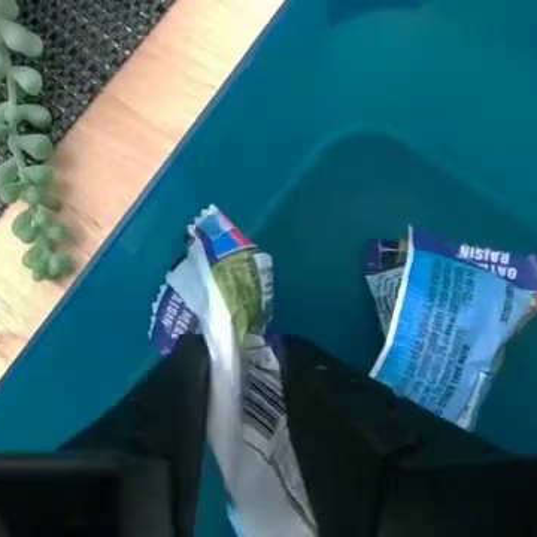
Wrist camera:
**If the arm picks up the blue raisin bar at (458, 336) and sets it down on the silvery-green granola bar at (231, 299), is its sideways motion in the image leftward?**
yes

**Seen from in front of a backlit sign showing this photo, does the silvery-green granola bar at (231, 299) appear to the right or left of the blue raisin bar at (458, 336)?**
left

